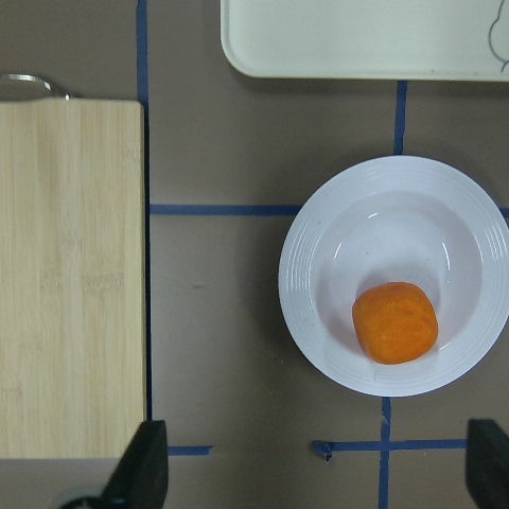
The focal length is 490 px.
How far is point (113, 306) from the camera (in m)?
0.458
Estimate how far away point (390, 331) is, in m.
0.420
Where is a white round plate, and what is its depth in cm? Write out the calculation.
Position in the image: (400, 217)
Opposite edges: (397, 156), (397, 396)
Span in pixels = 396 - 156 = 240 px
Physical span ≈ 22.4 cm
Distance from the camera = focal length * physical span / span in pixels = 490 * 22.4 / 240 = 45.7 cm
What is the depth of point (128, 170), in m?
0.443
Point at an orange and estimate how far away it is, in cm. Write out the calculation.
Position in the image: (392, 313)
Opposite edges: (356, 333), (434, 312)
Span in pixels = sqrt((434 - 356)^2 + (333 - 312)^2) = 81 px
Physical span ≈ 7.0 cm
Distance from the camera = focal length * physical span / span in pixels = 490 * 7.0 / 81 = 42.3 cm
